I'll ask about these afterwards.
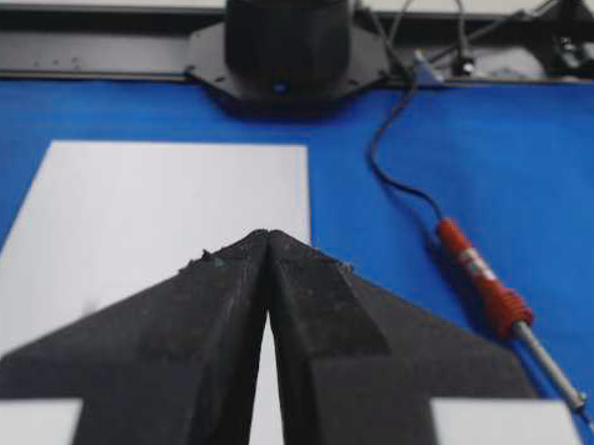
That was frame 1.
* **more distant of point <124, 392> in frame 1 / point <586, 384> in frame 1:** Point <586, 384> in frame 1.
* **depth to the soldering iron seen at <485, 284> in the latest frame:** 458 mm.
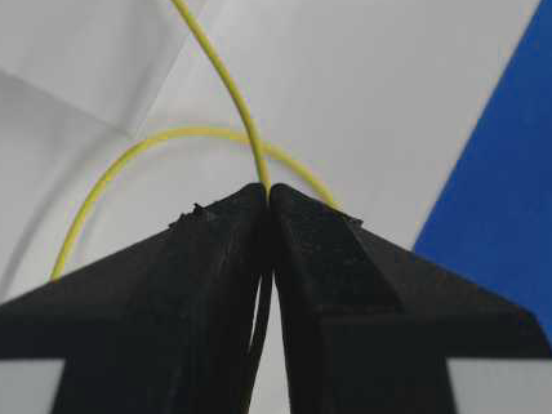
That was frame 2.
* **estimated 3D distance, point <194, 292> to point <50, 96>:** 140 mm.
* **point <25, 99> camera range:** 209 mm.
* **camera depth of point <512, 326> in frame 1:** 439 mm.
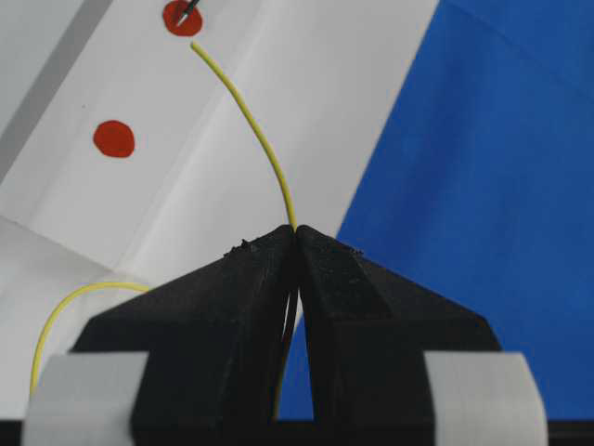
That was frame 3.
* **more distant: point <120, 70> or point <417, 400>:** Point <120, 70>.
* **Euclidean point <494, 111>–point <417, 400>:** 301 mm.
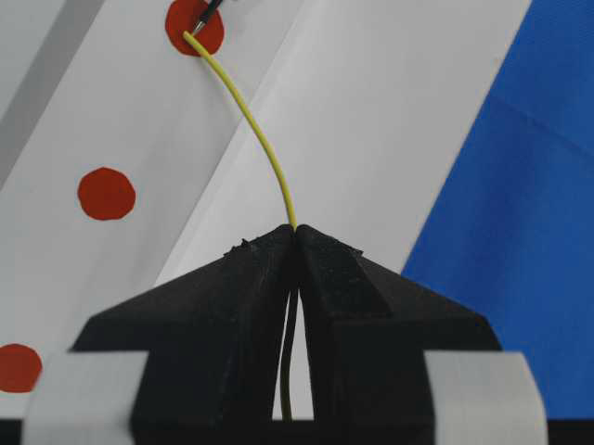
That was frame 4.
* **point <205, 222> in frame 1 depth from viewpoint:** 525 mm.
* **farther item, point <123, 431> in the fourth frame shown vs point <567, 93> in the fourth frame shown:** Point <567, 93> in the fourth frame shown.
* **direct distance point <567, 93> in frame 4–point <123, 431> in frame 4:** 239 mm.
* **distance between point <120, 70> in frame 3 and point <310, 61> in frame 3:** 97 mm.
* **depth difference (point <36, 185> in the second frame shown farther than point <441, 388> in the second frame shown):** 145 mm.
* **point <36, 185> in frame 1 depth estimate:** 553 mm.
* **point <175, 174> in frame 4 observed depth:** 185 mm.
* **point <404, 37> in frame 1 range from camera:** 776 mm.
